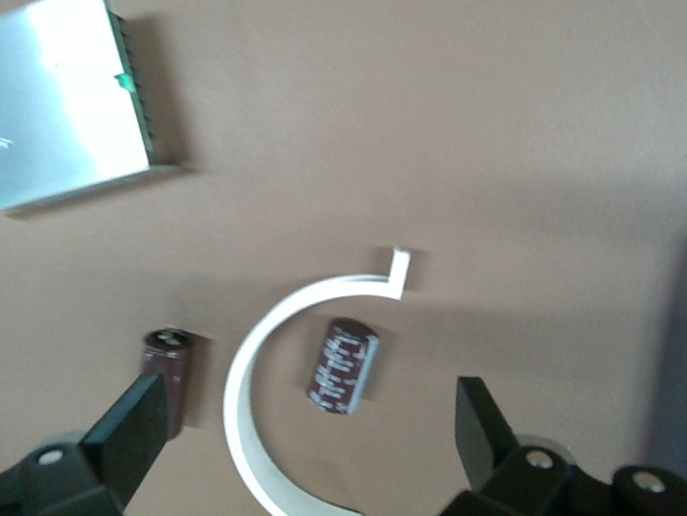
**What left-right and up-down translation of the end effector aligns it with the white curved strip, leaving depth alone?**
left 3.3 centimetres, down 11.2 centimetres

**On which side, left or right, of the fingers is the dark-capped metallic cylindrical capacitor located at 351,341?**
right

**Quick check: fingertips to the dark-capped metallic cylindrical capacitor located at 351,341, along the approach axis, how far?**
10.2 centimetres

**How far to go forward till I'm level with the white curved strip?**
12.1 centimetres

